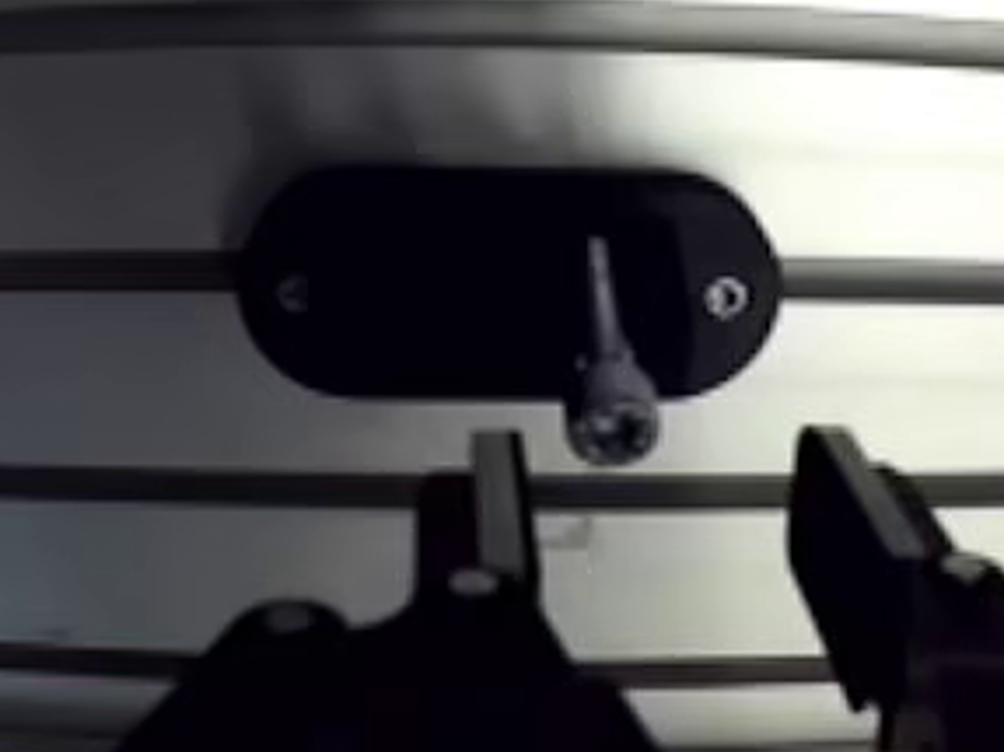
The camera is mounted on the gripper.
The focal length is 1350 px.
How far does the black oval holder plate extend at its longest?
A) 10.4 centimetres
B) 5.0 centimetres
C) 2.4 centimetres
A) 10.4 centimetres
